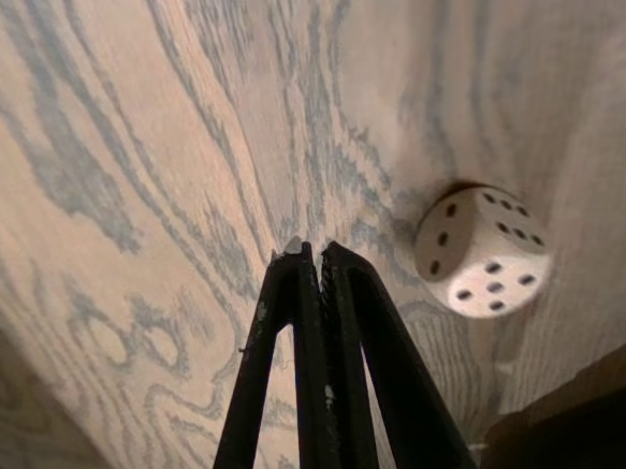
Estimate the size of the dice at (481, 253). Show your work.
True size ≈ 6.8 cm
Endpoints: (434, 201), (526, 303)
Apparent size = √((526 - 434)² + (303 - 201)²) = 137 px
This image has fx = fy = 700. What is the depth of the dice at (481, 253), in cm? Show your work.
Depth = focal length · true size / apparent size = 700 · 6.8 / 137 = 34.7 cm
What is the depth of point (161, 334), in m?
0.431
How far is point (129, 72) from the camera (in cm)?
29.0
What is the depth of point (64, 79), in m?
0.290
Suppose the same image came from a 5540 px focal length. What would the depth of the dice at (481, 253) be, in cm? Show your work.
Depth = focal length · true size / apparent size = 5540 · 6.8 / 137 = 275.0 cm
